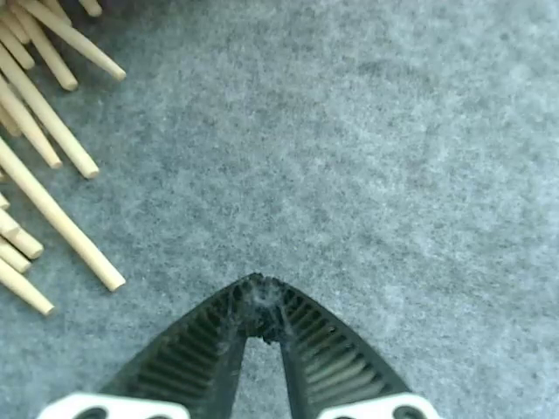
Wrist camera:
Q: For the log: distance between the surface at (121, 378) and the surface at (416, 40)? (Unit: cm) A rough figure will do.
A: 15
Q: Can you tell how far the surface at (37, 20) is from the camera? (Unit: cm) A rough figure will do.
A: 15
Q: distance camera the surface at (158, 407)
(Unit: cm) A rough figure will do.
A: 7
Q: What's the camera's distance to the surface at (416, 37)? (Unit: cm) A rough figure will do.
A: 15
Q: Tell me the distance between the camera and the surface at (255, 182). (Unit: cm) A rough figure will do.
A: 14
